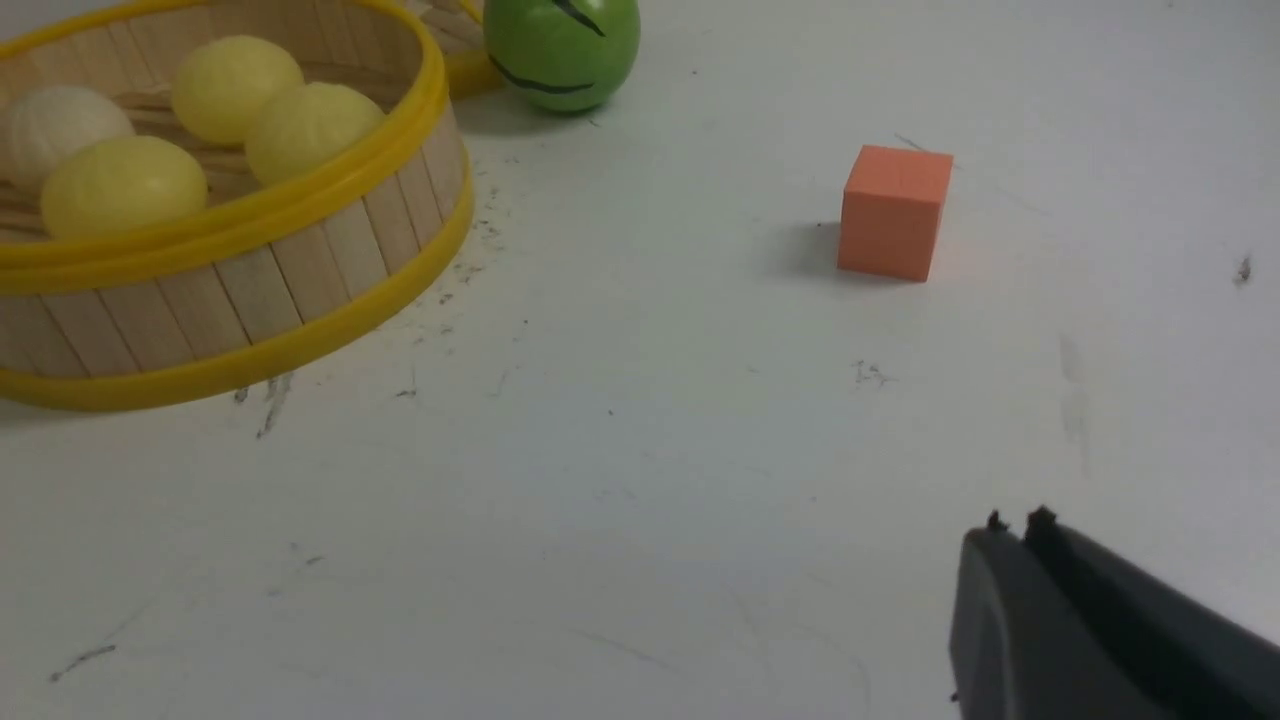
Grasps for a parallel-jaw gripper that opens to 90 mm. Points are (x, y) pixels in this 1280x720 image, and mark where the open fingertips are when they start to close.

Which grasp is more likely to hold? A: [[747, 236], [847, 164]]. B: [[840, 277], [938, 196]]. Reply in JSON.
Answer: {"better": "B", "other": "misses"}

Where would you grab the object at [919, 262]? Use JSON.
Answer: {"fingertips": [[816, 226], [969, 244]]}

